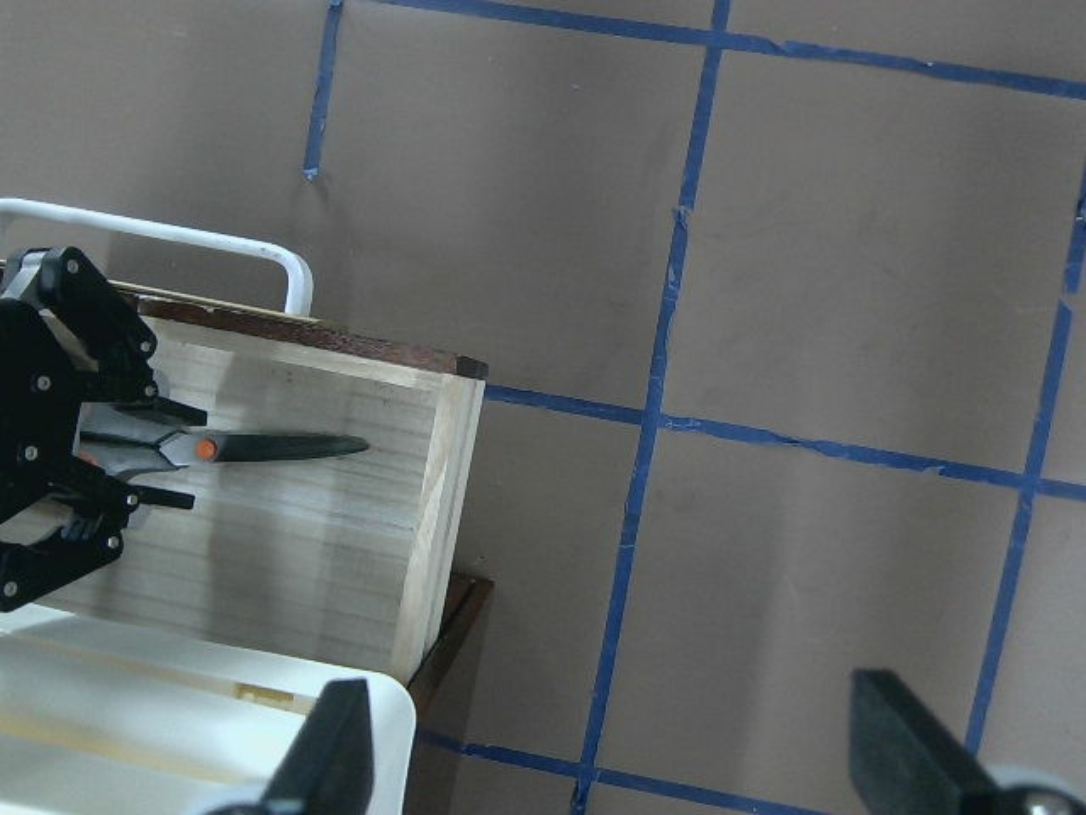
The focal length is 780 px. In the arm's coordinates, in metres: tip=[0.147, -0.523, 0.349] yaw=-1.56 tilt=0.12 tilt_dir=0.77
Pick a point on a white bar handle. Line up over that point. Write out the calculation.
White bar handle: at (12, 207)
Spot straight below the gripper: (614, 495)
Offset right in the image ≈ -0.283 m
Offset up in the image ≈ 0.157 m
Image right, in the arm's axes = (cos(yaw), sin(yaw)) = (cos(-1.56), sin(-1.56)) = (0.011, -1.000)
Image up, in the arm's axes = (-sin(yaw), cos(yaw)) = (1.000, 0.011)
Move = offset right * image right + offset up * image up = -0.283 * (0.011, -1.000) + 0.157 * (1.000, 0.011) = (0.154, 0.285) m
Goal = tip + move = (0.147, -0.523) + (0.154, 0.285) = (0.301, -0.238) m
Distance to move = sqrt(0.154^2 + 0.285^2) = 0.324 m
Already lined up (within 0.02 m)? 0.324 >= 0.02, so no
